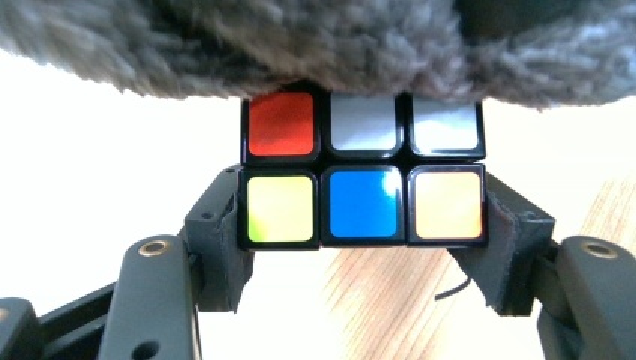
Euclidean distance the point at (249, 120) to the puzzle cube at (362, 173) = 3 centimeters.
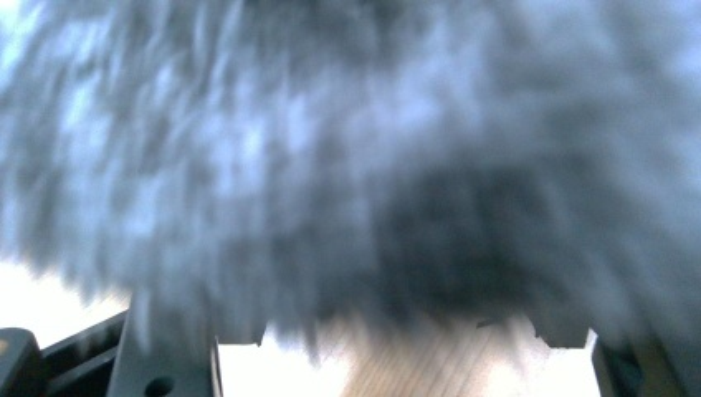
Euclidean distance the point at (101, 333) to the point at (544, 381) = 11 centimeters.
